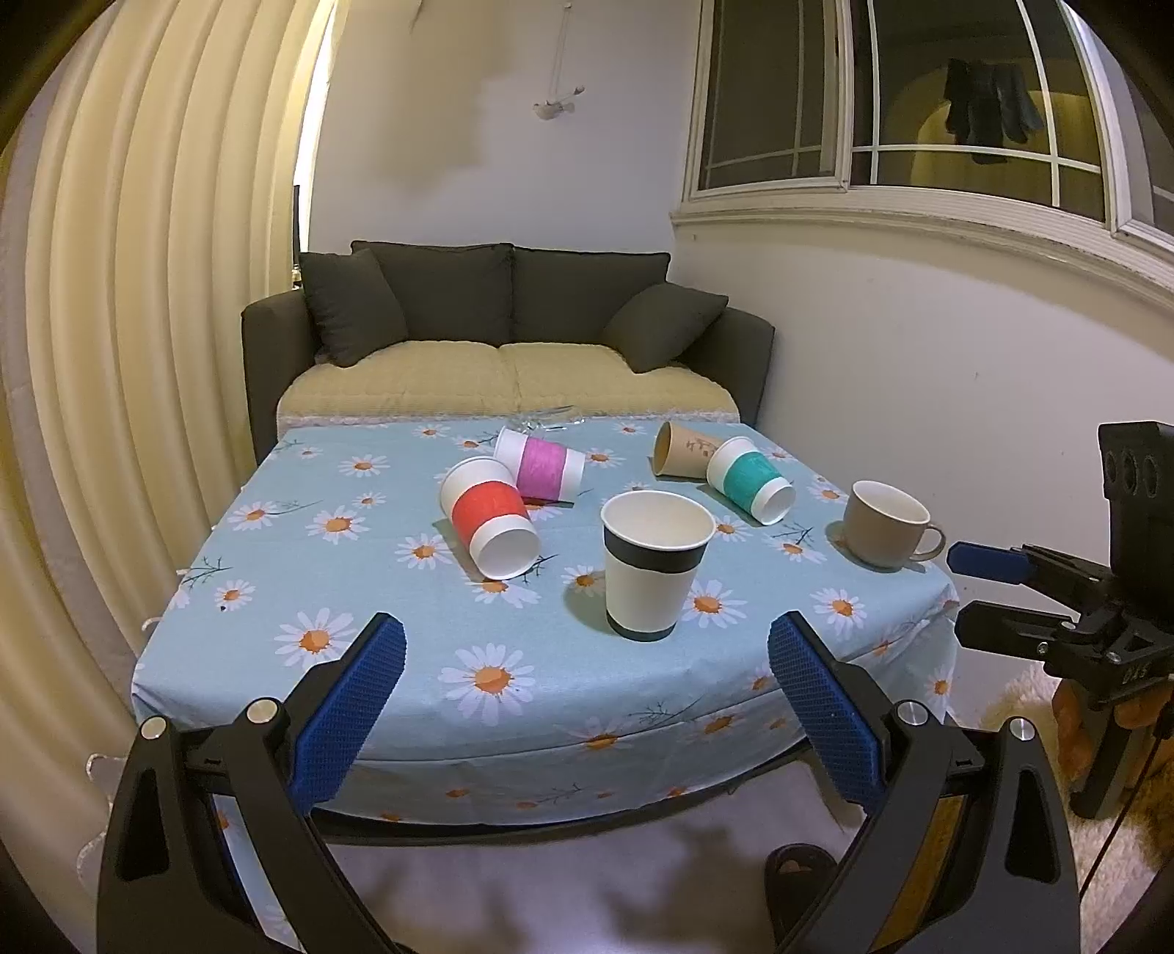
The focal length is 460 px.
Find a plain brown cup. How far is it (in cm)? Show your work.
Location: (686, 449)
Edges: (676, 478), (693, 430)
Span in the image = √((693 - 676)² + (478 - 430)²) = 51 px
Actual span ≈ 6.3 cm
Depth = focal length · actual span / span in the image = 460 · 6.3 / 51 = 56.8 cm
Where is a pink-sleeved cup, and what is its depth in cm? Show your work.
Location: (542, 465)
Edges: (492, 457), (580, 484)
Span in the image = √((580 - 492)² + (484 - 457)²) = 92 px
Actual span ≈ 9.2 cm
Depth = focal length · actual span / span in the image = 460 · 9.2 / 92 = 46.0 cm
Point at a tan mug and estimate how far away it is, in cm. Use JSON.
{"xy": [884, 525], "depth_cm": 38.8}
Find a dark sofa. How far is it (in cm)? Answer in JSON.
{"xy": [506, 337], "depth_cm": 141.1}
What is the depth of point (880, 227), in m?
0.691
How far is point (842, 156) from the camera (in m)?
0.711
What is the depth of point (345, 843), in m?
0.409
